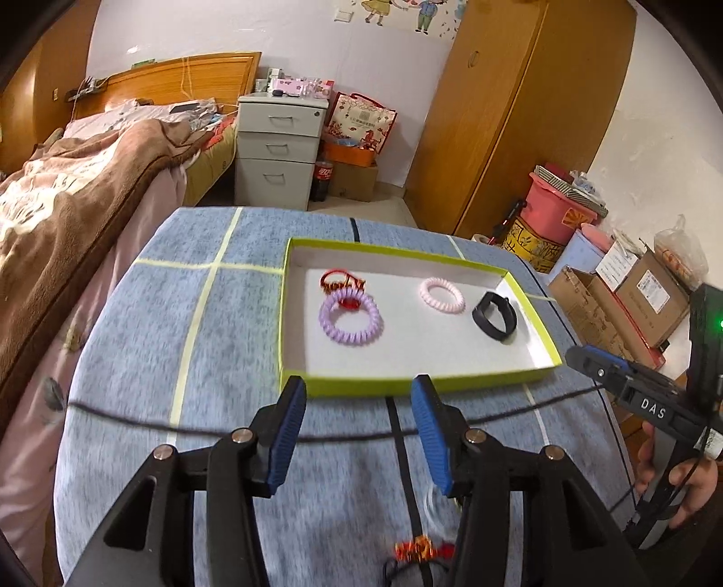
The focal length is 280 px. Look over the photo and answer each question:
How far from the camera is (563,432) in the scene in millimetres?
208

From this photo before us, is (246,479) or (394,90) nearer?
(246,479)

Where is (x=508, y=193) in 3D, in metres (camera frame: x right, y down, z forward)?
(0.616, -0.477, 0.939)

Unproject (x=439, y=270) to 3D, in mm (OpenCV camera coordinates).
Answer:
(96, -47, 311)

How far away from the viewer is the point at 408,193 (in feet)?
5.43

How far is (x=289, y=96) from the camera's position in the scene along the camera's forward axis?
3.448ft

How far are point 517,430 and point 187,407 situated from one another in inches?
10.51

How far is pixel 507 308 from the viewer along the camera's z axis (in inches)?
11.69

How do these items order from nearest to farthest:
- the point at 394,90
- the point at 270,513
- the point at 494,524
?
the point at 494,524 < the point at 270,513 < the point at 394,90

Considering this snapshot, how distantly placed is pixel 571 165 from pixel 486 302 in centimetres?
113.0

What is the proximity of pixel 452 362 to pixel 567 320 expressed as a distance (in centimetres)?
27.1

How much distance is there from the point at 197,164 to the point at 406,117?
125.0 cm

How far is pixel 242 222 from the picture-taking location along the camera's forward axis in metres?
0.31

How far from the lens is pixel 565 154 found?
777 millimetres

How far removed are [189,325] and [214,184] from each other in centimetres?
142.5

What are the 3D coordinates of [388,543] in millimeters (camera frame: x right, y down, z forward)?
(19, 145, 127)

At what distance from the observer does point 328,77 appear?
115.4cm

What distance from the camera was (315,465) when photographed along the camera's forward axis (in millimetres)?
155

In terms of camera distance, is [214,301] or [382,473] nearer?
[382,473]

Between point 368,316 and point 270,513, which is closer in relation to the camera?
point 270,513

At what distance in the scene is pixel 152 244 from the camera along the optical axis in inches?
9.68

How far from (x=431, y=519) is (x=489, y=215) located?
1.15 metres

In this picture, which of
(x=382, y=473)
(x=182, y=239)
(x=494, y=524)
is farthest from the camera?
(x=182, y=239)
